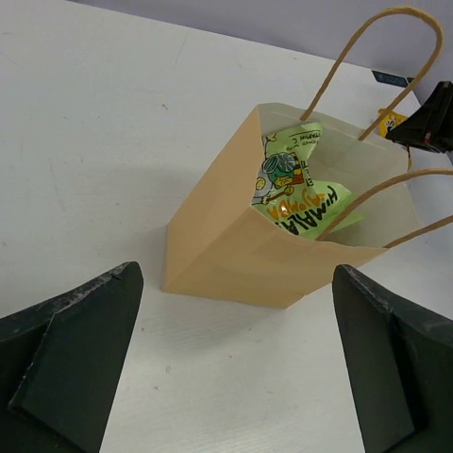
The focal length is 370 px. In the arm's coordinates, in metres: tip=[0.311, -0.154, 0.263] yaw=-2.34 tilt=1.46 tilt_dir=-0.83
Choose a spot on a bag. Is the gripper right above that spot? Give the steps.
Bag: at (243, 260)
Going straight down, the gripper lands at: (124, 375)
Gap right in the picture ≈ 0.051 m
Gap up in the picture ≈ 0.063 m
Picture right, in the arm's axes = (cos(yaw), sin(yaw)) = (cos(-2.34), sin(-2.34)) = (-0.696, -0.718)
Picture up, in the arm's axes = (-sin(yaw), cos(yaw)) = (0.718, -0.696)
Move = gap right × picture right + gap up × picture up = 0.051 × (-0.696, -0.718) + 0.063 × (0.718, -0.696) = (0.010, -0.080) m
New position = tip + move = (0.311, -0.154) + (0.010, -0.080) = (0.321, -0.234) m
Length of the move = √(0.010² + (-0.080)²) = 0.081 m
Lined up (within 0.02 m)? 0.081 ≥ 0.02, so no
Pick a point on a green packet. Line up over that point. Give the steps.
Green packet: at (303, 205)
Going straight down, the gripper lands at: (124, 375)
Gap right in the picture ≈ 0.089 m
Gap up in the picture ≈ 0.107 m
Picture right, in the arm's axes = (cos(yaw), sin(yaw)) = (cos(-2.34), sin(-2.34)) = (-0.696, -0.718)
Picture up, in the arm's axes = (-sin(yaw), cos(yaw)) = (0.718, -0.696)
Move = gap right × picture right + gap up × picture up = 0.089 × (-0.696, -0.718) + 0.107 × (0.718, -0.696) = (0.015, -0.138) m
New position = tip + move = (0.311, -0.154) + (0.015, -0.138) = (0.326, -0.292) m
Length of the move = √(0.015² + (-0.138)²) = 0.139 m
Lined up already (within 0.02 m)? 0.139 ≥ 0.02, so no
